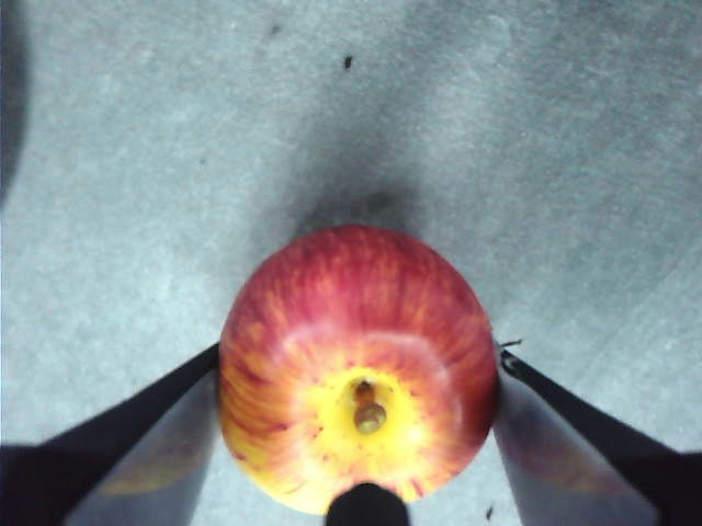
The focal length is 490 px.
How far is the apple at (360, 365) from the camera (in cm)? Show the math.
Physical size ≈ 6.3 cm
Endpoints: (220, 385), (493, 347)
Size in pixels = √((493 − 220)² + (385 − 347)²) = 276 px
Depth = focal length × physical size / size in pixels = 490 × 6.3 / 276 = 11.2 cm
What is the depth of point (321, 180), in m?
0.162
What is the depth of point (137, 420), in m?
0.088
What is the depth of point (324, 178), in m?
0.162
